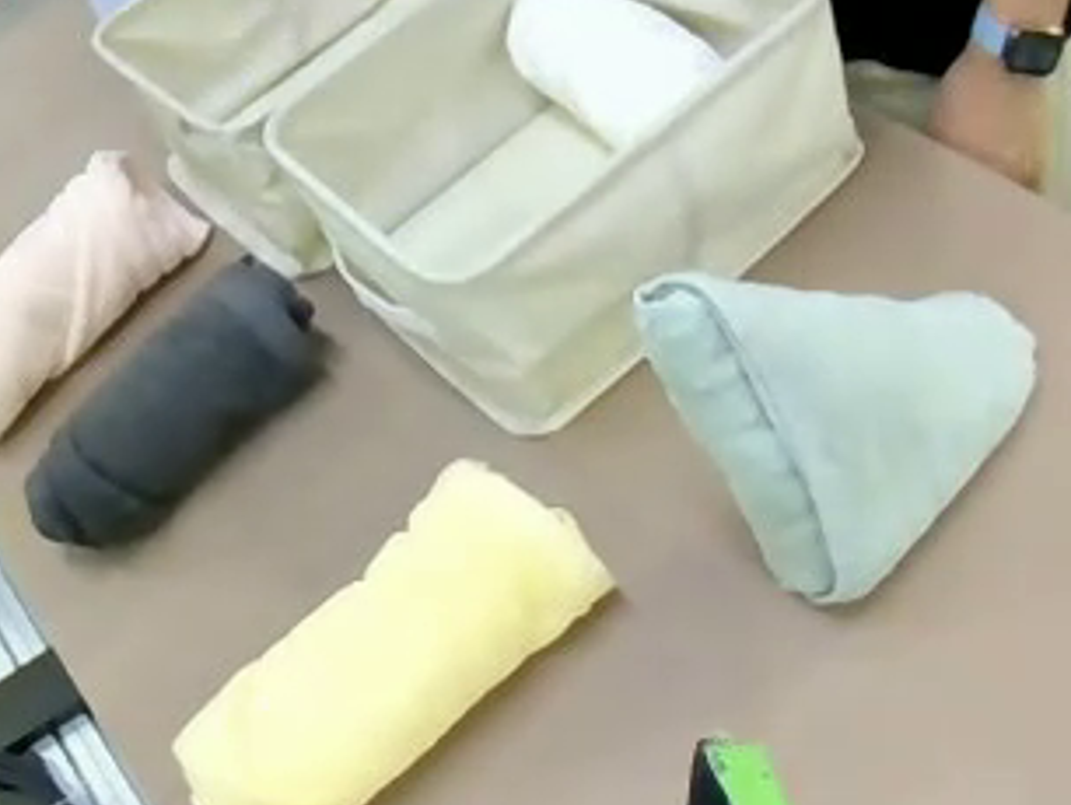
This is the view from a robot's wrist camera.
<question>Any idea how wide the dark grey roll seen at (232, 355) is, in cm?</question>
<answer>about 8.4 cm</answer>
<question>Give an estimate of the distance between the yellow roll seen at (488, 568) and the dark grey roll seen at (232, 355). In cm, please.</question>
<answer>about 23.4 cm</answer>
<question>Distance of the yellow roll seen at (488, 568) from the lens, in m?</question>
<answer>about 0.591 m</answer>
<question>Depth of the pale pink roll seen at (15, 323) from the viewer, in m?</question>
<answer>about 0.839 m</answer>
